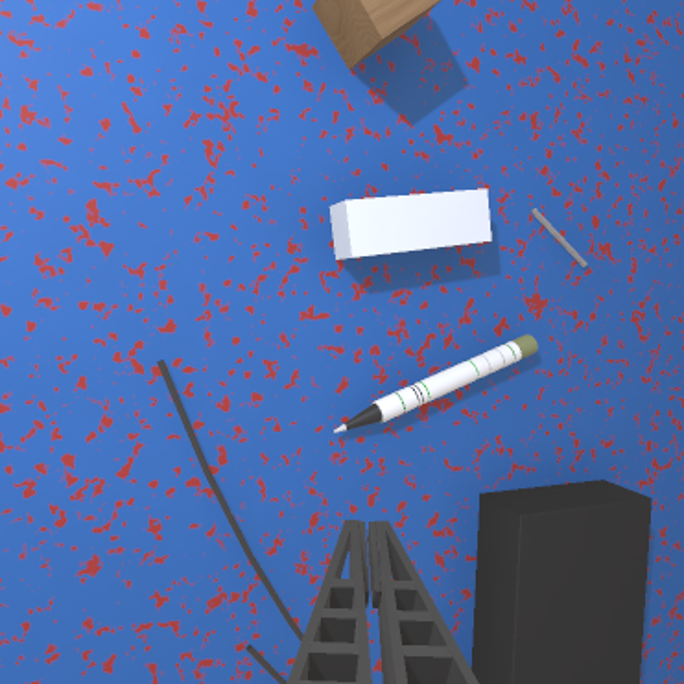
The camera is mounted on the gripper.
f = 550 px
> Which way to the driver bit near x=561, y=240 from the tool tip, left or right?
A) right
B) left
A)
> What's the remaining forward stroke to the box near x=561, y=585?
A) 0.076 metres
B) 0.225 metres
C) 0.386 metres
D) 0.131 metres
D)
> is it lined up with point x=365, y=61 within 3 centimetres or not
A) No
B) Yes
A)
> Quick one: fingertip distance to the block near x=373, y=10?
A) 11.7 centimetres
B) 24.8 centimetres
B)
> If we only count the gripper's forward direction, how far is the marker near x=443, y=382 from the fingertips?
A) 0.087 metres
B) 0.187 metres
B)
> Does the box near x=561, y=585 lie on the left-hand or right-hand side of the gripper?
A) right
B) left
A)
